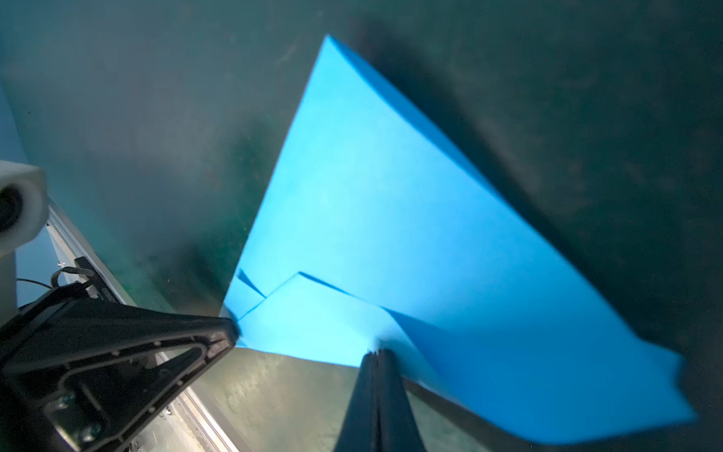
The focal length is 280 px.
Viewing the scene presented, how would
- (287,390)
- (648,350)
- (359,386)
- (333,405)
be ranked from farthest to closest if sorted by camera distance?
(287,390)
(333,405)
(359,386)
(648,350)

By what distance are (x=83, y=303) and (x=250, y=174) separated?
0.358 ft

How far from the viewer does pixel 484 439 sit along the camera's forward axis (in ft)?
0.274

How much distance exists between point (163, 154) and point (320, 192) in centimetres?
11.1

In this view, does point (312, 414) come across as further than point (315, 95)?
Yes

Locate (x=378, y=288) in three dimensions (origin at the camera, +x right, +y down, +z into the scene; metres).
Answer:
(0.005, 0.017, 0.083)

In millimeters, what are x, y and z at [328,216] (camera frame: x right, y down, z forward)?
(-10, -3, 83)

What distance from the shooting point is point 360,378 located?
81 millimetres

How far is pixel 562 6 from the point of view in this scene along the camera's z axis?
0.044 m

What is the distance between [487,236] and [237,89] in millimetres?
92

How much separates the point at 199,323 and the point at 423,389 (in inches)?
4.45

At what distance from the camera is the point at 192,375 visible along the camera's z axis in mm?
150

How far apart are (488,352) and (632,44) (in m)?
0.064

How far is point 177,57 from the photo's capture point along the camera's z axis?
0.109 meters

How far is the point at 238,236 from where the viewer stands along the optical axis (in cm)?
12.8

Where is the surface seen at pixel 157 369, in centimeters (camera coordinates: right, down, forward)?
(-10.3, 6.8, 14.9)

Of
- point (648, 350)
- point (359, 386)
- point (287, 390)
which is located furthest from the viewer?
point (287, 390)

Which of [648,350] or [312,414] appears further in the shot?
[312,414]

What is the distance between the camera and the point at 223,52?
94mm

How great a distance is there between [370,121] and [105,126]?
200 mm

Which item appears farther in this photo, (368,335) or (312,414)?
(312,414)

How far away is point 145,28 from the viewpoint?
0.116 m

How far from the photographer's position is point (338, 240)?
0.084m
